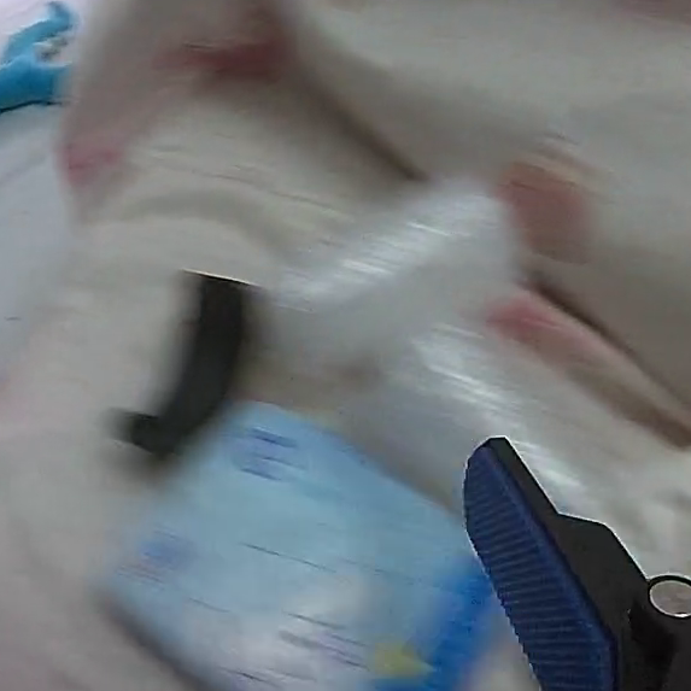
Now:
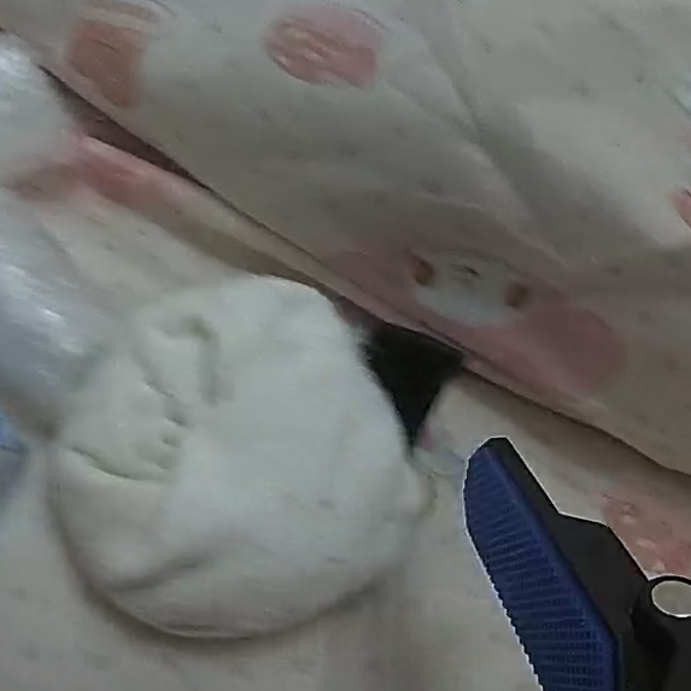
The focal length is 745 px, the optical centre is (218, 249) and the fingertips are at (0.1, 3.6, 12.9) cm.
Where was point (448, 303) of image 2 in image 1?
out of view
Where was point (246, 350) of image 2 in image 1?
out of view
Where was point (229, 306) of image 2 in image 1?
out of view
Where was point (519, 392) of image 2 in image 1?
out of view
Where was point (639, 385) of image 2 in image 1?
out of view
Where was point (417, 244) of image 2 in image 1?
out of view
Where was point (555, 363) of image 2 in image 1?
out of view
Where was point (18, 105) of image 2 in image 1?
[492, 256]
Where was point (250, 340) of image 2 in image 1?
out of view
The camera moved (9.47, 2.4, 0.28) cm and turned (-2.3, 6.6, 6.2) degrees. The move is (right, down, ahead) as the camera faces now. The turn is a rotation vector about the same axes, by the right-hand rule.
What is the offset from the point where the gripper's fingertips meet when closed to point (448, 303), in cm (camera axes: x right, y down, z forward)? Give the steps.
Match in image 1: out of view, so can't triangulate
Depth ~ 16.5 cm
Right of the camera ~ 5.3 cm
Down from the camera ~ 1.2 cm
Offset = (right, down, depth) - fingertips = (5.3, 1.2, 16.5) - (0.1, 3.6, 12.9) = (5.2, -2.4, 3.6) cm
Between the fingers? no
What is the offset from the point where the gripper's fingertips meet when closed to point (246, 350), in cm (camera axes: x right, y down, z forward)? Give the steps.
Match in image 1: out of view, so can't triangulate
Depth ~ 13.4 cm
Right of the camera = (x - centre x) * depth / focal length = (246 - 218) * 13.4 / 745 = 0.5 cm
Down from the camera = (y - centre y) * depth / focal length = (350 - 249) * 13.4 / 745 = 1.8 cm
Offset = (right, down, depth) - fingertips = (0.5, 1.8, 13.4) - (0.1, 3.6, 12.9) = (0.4, -1.8, 0.5) cm
Between the fingers? maybe
